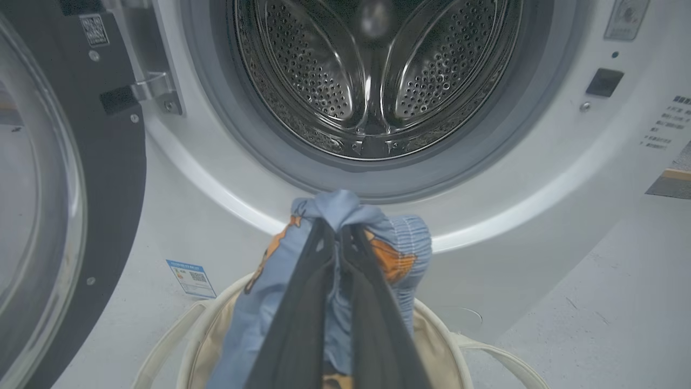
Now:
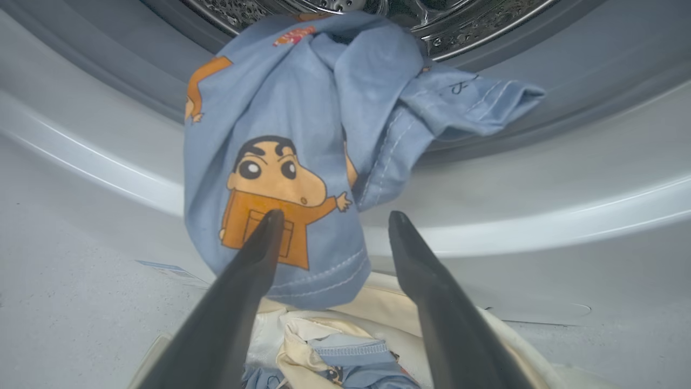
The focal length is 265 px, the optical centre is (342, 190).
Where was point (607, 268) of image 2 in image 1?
[500, 258]
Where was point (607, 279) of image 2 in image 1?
[504, 269]
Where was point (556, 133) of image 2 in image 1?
[458, 180]
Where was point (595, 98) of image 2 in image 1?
[467, 166]
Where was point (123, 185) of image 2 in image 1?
[227, 199]
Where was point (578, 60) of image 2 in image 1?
[462, 152]
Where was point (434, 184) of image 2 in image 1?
[407, 206]
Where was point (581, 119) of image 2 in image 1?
[465, 174]
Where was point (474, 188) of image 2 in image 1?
[427, 208]
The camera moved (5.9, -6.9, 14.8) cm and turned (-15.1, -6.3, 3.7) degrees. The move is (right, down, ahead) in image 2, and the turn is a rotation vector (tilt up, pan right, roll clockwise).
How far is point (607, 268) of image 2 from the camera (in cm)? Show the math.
Match in image 1: (500, 258)
Lens distortion: too large to triangulate
Depth by eye ≈ 17.8 cm
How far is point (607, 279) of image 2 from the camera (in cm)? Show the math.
Match in image 1: (504, 269)
Lens distortion: too large to triangulate
Depth by eye ≈ 19.2 cm
